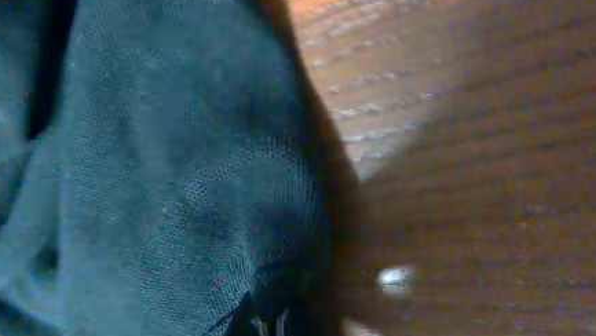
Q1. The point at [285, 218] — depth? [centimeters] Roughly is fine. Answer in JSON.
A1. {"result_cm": 9}

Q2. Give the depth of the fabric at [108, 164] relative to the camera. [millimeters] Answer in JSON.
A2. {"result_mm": 108}

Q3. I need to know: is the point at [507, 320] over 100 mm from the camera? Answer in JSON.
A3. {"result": false}

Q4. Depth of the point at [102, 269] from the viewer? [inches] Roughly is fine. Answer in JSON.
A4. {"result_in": 5}

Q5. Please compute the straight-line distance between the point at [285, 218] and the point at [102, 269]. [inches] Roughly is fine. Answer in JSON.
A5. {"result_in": 2}

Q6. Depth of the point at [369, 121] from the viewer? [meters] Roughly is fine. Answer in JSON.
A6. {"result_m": 0.08}

